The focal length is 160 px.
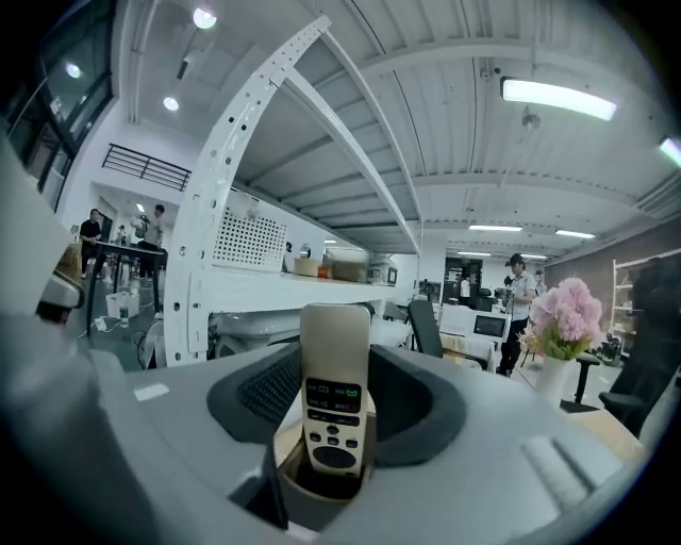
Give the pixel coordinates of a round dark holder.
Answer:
(314,496)

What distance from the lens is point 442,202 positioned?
2909mm

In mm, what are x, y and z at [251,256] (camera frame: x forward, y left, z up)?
(537, 304, 40)

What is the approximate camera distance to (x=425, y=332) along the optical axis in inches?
28.51

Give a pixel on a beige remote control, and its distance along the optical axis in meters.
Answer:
(335, 361), 0.092 meters

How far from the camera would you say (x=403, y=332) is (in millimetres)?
1383

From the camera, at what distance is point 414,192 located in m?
1.256

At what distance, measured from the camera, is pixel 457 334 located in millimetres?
1201

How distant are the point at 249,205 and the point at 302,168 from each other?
0.838ft

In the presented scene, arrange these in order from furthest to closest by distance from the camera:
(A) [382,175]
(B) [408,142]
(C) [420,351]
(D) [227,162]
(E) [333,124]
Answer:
(B) [408,142] > (A) [382,175] > (C) [420,351] > (E) [333,124] > (D) [227,162]

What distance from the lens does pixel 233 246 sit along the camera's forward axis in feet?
1.594

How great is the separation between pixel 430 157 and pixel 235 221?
2.638 meters

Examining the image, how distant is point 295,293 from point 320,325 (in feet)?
0.635

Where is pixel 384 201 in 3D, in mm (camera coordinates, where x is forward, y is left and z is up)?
(681, -216, 296)

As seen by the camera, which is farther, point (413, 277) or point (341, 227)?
point (413, 277)

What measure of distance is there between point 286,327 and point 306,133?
0.619m

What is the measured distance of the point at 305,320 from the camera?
0.096 m

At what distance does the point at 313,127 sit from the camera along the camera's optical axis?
36.8cm

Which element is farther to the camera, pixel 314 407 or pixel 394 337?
pixel 394 337
